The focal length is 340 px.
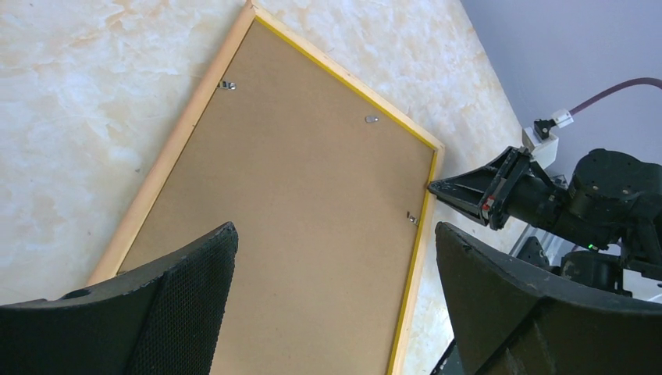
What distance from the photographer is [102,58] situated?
29.8 cm

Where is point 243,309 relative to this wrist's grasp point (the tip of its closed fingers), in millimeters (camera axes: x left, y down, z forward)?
(90, 98, 175)

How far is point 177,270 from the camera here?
0.093 m

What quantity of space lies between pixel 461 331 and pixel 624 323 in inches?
2.84

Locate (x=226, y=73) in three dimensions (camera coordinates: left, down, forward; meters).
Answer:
(0.118, -0.122, 0.360)

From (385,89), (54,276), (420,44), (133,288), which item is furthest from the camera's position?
(420,44)

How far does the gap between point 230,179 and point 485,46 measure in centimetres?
62.8

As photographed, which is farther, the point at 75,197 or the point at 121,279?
the point at 75,197

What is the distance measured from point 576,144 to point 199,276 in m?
0.817

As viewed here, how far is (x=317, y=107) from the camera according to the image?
0.417 m

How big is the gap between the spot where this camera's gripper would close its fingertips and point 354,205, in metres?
0.272

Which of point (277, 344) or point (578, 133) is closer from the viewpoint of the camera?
point (277, 344)

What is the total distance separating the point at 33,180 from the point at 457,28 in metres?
0.659

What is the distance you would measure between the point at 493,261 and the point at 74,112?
332 millimetres

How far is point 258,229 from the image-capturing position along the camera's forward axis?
0.346 m

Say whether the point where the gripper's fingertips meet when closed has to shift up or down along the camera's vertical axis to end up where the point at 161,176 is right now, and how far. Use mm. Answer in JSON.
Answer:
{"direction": "up", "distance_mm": 29}

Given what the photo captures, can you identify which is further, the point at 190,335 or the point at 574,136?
the point at 574,136

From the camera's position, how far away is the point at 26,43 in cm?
27.0

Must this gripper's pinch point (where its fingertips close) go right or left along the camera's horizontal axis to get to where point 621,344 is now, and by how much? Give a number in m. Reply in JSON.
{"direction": "right", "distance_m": 0.046}

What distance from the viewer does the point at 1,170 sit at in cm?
24.9

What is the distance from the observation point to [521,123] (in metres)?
0.709

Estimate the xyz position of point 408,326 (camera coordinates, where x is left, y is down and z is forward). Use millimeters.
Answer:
(-93, 180, 435)

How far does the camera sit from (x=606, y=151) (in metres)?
0.337

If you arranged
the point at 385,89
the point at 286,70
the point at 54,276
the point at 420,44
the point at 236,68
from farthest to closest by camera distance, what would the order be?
the point at 420,44 > the point at 385,89 > the point at 286,70 > the point at 236,68 > the point at 54,276

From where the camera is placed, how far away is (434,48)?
57.5cm

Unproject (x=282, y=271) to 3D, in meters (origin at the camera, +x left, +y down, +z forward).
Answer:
(0.057, 0.088, 0.352)

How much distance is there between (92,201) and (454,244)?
28.8 cm
